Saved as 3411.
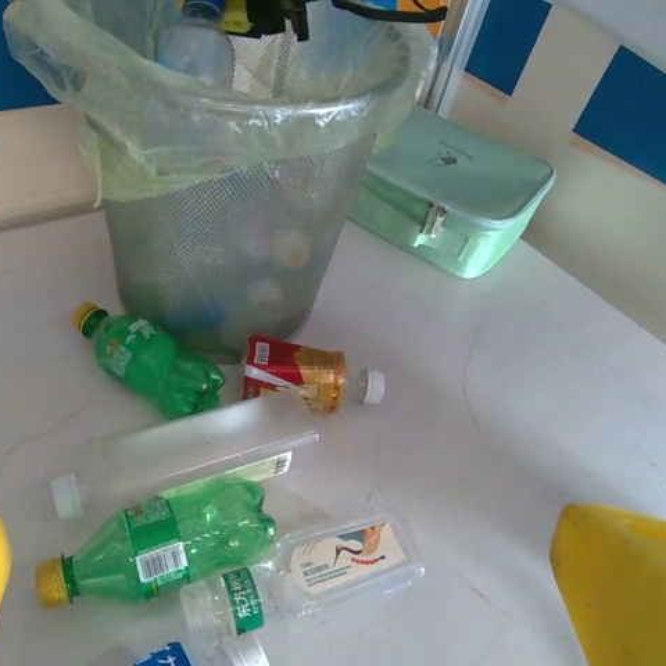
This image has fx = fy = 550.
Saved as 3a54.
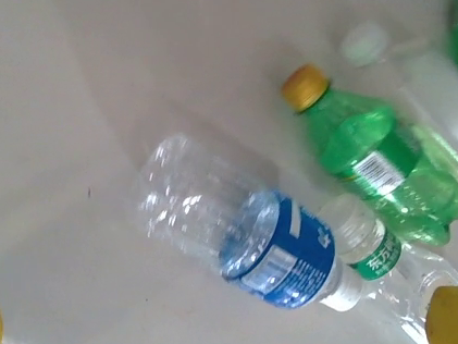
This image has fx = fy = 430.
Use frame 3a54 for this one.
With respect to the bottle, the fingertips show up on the left side of the frame.
